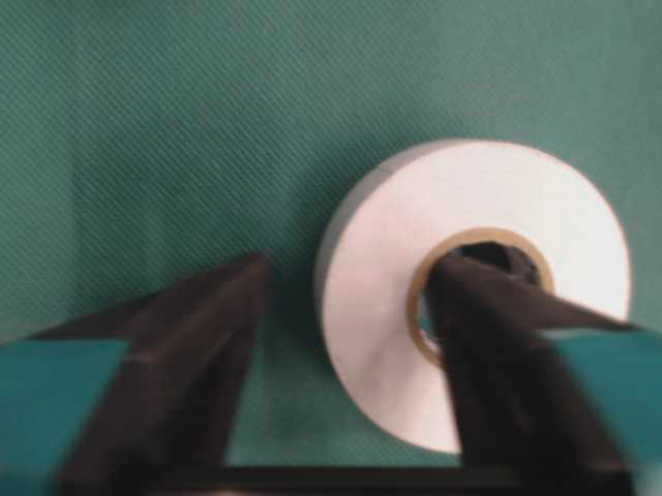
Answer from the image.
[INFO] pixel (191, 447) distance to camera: 8.8 centimetres
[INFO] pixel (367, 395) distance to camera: 14.9 centimetres
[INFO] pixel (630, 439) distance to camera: 6.4 centimetres
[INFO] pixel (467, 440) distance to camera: 12.3 centimetres
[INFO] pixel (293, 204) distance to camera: 16.3 centimetres
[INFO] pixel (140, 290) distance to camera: 16.1 centimetres
